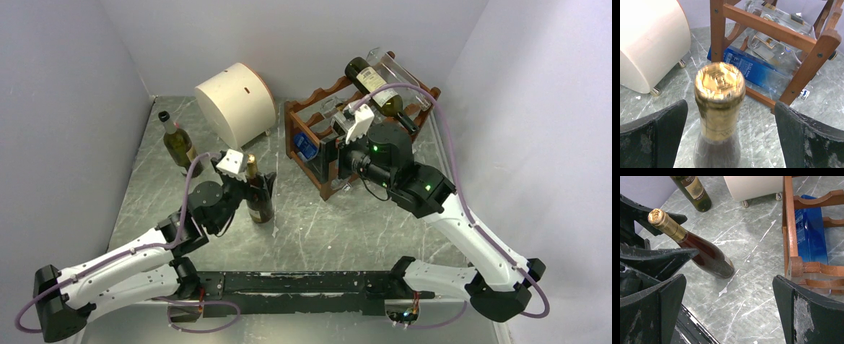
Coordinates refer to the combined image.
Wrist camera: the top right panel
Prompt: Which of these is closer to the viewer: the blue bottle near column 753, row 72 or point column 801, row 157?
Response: Point column 801, row 157

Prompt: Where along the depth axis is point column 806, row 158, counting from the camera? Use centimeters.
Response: 7.9 centimeters

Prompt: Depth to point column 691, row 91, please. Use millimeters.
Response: 453 millimeters

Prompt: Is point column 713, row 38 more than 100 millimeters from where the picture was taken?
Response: Yes

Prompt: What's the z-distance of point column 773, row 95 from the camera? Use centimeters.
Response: 46.2 centimeters

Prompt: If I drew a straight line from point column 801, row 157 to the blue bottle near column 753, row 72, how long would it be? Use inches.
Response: 13.6 inches

